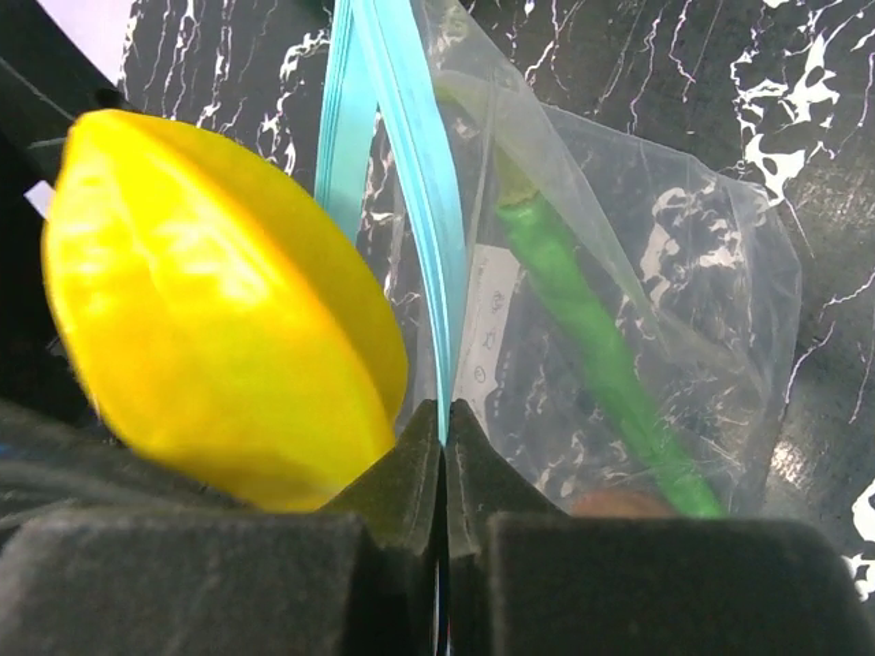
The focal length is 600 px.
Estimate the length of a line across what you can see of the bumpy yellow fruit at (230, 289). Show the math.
Physical size ≈ 5.9 cm
Edges: (154, 460), (282, 173)
Apparent size = √((282 - 154)² + (460 - 173)²) = 314 px
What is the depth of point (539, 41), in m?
0.350
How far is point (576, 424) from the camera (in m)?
0.352
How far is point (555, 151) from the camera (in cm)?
34.7
